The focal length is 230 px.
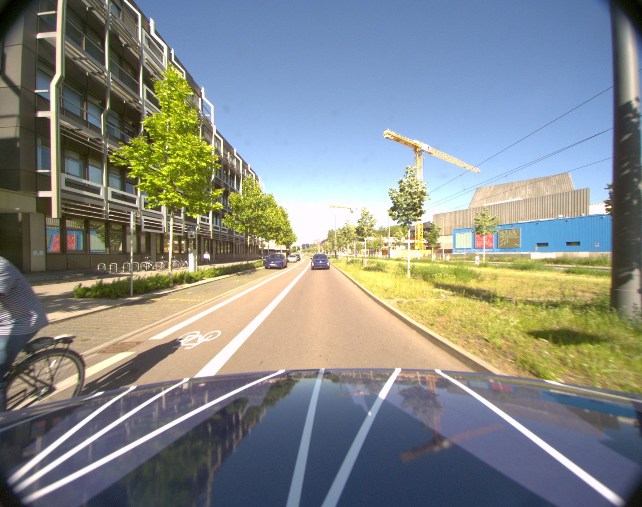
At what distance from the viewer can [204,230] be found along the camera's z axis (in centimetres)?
2951

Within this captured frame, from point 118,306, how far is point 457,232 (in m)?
73.1

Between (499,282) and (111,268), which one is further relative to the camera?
(111,268)

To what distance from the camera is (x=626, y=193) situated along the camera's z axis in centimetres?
386

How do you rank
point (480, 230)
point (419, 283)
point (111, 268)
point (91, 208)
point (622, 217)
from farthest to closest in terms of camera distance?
point (480, 230)
point (111, 268)
point (91, 208)
point (419, 283)
point (622, 217)

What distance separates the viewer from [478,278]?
10.9m

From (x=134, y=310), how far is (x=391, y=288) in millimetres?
8704

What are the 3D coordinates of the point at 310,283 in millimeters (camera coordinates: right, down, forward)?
(-661, 1546, 12671)

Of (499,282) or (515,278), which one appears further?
(515,278)

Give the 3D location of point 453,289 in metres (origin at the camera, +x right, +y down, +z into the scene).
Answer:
(5.27, 1.32, 9.06)

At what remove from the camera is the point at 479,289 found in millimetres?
8823

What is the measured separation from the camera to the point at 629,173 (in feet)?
12.7

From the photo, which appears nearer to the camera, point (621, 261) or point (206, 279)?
point (621, 261)

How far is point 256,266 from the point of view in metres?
23.0

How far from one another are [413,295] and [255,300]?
577 cm

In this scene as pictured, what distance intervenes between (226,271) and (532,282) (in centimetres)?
1785

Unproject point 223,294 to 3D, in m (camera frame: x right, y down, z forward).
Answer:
(-4.25, 1.67, 9.71)

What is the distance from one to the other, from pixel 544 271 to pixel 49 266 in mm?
28999

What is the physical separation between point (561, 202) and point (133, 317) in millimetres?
87731

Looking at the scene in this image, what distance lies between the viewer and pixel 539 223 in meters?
48.3

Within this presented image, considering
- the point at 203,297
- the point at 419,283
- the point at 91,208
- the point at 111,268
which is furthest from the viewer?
the point at 111,268

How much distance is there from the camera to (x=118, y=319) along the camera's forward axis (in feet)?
19.7

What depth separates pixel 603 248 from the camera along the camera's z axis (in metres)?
40.5
